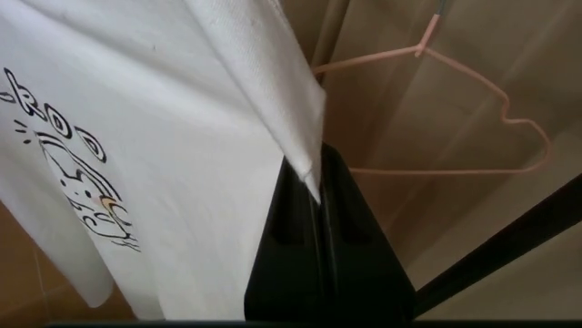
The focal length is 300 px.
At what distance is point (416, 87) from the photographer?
0.523 meters

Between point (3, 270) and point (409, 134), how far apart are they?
1.342 m

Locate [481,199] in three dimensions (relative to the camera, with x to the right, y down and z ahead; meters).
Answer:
(0.344, 0.062, 0.524)

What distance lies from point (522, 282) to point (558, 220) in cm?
42.2

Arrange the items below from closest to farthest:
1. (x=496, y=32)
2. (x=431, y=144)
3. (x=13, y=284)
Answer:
(x=496, y=32) < (x=431, y=144) < (x=13, y=284)

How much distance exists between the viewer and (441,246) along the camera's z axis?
624 millimetres

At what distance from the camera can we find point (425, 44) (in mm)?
484

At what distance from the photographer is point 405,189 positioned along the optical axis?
26.04 inches

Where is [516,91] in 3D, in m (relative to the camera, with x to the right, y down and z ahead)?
(0.330, -0.108, 0.423)

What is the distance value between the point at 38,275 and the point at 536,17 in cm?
145.2

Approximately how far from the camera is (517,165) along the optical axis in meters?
0.458

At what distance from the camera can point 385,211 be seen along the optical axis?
0.724 meters

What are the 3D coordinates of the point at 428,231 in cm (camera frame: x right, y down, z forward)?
(30.2, 14.5, 63.8)

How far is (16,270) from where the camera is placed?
38.71 inches

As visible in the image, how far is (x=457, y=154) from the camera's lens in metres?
0.531

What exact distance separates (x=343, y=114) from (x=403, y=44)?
212 millimetres

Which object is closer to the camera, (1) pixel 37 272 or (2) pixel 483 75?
(2) pixel 483 75

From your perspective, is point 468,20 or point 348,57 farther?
point 348,57

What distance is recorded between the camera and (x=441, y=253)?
24.90 inches

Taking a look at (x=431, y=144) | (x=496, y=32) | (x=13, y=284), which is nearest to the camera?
(x=496, y=32)

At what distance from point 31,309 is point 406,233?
3.890 feet

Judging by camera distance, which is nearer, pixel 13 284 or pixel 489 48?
pixel 489 48
